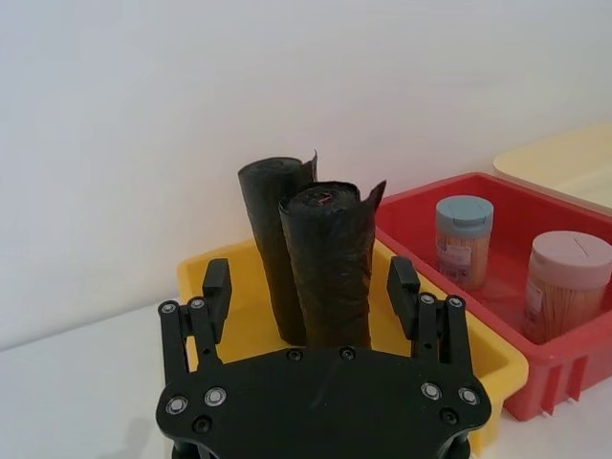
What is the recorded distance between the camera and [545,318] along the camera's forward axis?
28.4cm

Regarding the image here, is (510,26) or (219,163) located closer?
(219,163)

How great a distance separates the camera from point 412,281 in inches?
6.25

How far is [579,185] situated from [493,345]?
1.386 ft

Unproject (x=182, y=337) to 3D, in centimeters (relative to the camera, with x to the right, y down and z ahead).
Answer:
(-4.7, 3.9, 14.1)

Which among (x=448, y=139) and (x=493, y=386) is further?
(x=448, y=139)

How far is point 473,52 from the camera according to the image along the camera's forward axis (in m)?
0.450

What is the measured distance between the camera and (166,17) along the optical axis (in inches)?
13.07

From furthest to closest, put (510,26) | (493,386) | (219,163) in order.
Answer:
(510,26)
(219,163)
(493,386)

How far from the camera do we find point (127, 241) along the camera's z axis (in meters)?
0.400

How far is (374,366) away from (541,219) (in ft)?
1.137

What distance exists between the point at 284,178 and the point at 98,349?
0.893 ft

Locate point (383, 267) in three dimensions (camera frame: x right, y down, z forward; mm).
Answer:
(67, 29, 329)

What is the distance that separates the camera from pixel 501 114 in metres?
0.500

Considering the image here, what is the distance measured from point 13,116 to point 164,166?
0.423ft

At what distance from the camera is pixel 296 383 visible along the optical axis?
10.3 centimetres

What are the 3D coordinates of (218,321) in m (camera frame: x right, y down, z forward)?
(-0.035, 0.035, 0.149)

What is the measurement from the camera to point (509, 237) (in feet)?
1.365

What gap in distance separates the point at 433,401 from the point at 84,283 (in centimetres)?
40.8

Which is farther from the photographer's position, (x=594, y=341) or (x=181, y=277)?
(x=181, y=277)

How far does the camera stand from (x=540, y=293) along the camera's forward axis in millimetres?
280

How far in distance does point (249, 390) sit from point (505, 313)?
304mm

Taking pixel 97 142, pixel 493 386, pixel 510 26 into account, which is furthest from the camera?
pixel 510 26
